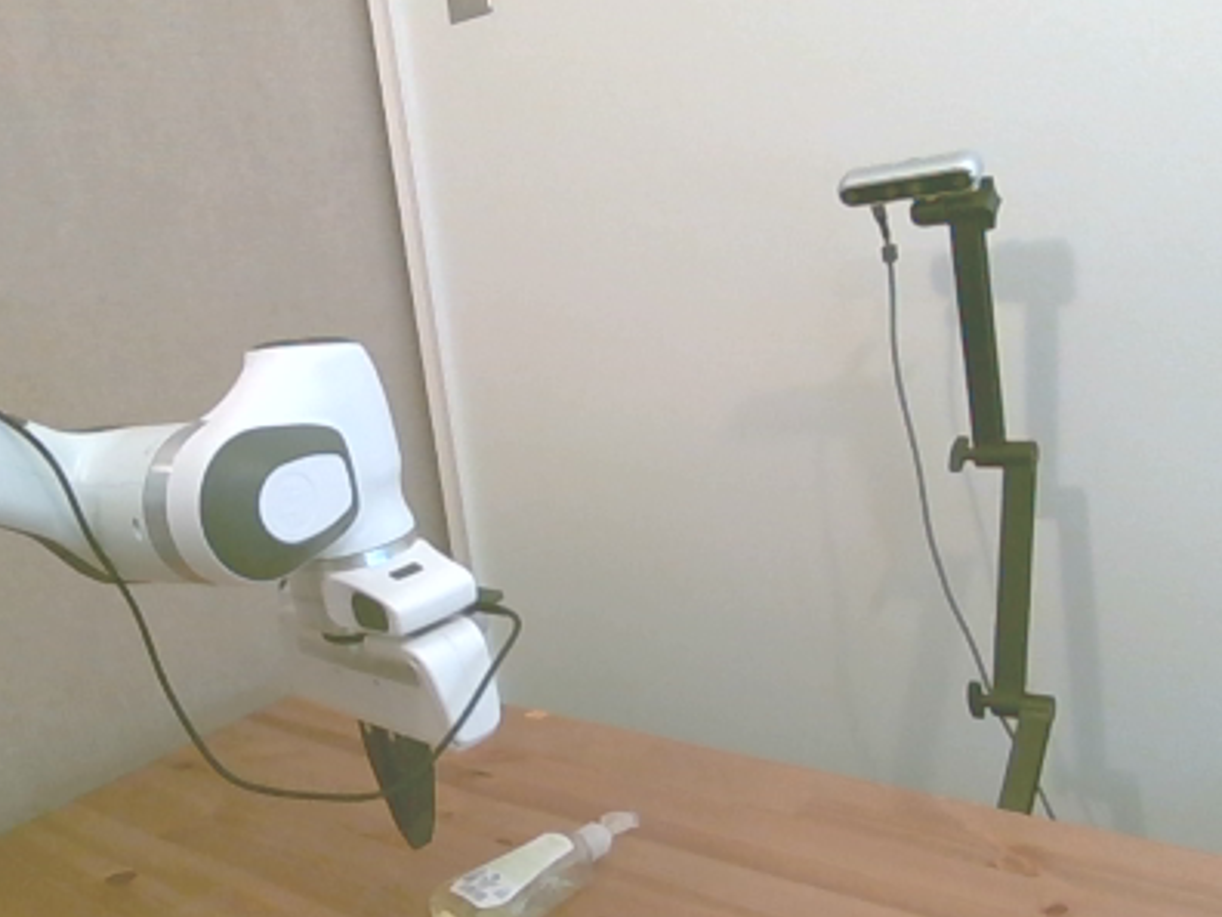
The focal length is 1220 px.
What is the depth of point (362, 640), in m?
0.772
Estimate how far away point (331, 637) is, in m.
0.780
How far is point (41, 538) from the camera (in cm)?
71.5
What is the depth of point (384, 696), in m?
0.780
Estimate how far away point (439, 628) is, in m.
0.735
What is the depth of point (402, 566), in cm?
75.5
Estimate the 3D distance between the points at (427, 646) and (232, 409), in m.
0.177
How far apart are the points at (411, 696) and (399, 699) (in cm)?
1.6
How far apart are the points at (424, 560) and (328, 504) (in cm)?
9.1
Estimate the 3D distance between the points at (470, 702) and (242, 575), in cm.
15.8
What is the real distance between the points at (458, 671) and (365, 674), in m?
0.088
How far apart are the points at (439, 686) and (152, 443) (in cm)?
21.7
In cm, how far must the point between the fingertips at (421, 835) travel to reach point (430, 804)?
2.7
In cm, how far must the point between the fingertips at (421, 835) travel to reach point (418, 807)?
3.0
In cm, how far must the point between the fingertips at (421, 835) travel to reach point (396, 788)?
4.4
